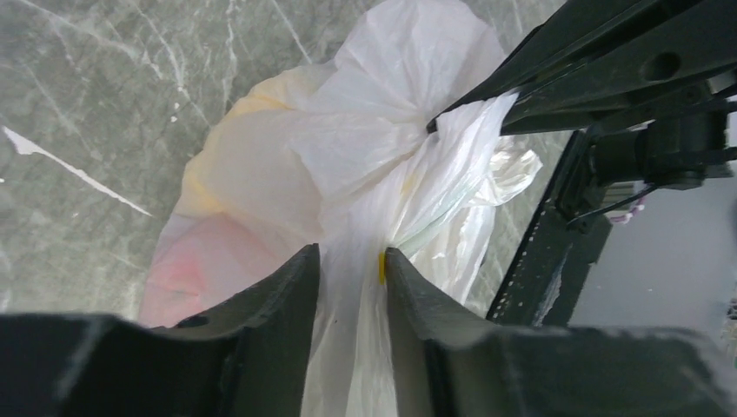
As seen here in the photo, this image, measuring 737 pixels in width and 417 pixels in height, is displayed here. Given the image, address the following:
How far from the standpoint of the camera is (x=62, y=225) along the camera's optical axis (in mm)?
251

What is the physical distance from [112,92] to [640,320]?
0.695 m

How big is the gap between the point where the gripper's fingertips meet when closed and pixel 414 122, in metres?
0.064

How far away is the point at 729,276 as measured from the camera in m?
0.685

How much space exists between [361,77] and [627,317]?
561mm

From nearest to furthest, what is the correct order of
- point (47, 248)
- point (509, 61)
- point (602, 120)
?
point (509, 61) < point (602, 120) < point (47, 248)

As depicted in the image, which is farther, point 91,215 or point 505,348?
point 91,215

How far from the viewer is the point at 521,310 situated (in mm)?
439

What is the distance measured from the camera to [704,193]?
0.645m

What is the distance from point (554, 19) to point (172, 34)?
10.78 inches

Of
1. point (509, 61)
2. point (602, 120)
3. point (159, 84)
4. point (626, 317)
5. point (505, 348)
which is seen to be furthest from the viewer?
point (626, 317)

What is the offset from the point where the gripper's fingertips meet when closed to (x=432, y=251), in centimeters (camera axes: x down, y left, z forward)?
(0.1, -3.5, 1.9)

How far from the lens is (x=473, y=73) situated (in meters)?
0.175

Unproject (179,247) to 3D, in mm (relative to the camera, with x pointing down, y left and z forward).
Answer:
(26, 135, 269)

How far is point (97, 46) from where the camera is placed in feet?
0.862

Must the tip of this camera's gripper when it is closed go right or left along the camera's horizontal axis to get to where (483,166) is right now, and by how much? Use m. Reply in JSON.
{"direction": "right", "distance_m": 0.051}

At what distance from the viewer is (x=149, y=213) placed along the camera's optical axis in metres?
0.274

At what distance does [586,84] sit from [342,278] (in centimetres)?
11.0

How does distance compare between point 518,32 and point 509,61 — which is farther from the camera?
point 518,32

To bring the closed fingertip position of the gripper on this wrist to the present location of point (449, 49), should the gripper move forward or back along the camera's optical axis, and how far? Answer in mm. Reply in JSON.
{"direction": "forward", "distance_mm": 28}

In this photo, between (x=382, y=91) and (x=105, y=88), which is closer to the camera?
(x=382, y=91)

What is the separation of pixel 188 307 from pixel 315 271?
16.9 centimetres

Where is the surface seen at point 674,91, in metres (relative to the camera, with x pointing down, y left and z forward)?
(-0.043, -0.111, 0.134)

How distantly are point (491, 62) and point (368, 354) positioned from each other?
0.143m

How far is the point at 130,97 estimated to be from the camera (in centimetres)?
27.1

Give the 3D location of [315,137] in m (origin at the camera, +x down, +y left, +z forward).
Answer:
(-0.033, 0.024, 0.171)

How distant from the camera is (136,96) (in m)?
0.272
